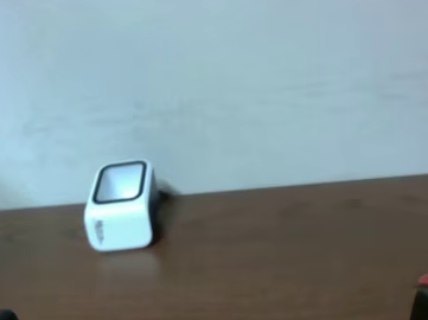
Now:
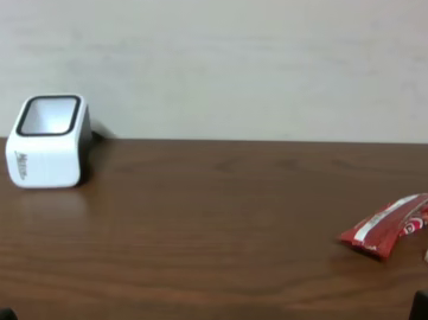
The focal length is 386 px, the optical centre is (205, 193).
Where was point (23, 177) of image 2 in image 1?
[100, 241]
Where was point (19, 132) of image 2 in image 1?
[95, 200]
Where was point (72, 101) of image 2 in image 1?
[139, 166]
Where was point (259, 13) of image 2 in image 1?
[306, 63]
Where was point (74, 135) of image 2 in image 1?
[143, 199]
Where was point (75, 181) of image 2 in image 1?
[147, 242]
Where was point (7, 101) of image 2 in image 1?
[82, 170]
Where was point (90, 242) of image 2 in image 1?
[167, 301]
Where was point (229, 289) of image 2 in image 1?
out of view
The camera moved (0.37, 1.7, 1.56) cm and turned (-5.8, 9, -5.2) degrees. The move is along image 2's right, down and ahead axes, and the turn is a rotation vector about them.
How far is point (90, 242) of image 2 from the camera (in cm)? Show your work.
Same point in image 1: (167, 301)
Lens distortion: small
With the camera's turn undone = (167, 301) rotated by (5.8, -9, 5.2) degrees = (98, 256)
Disparity in y = 256 - 242 = 14 px
Pixels from centre = 256 - 193 = 63 px
Depth = (focal length × move down - pixels from centre × move ahead) / disparity = (386 × 1.7 - 63 × 1.56) / 14 = (656.2 - 98.28) / 14 = 557.92 / 14 = 39.9 cm
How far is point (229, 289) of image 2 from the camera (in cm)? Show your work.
Same point in image 1: out of view, so can't triangulate
Depth ≈ 33.8 cm
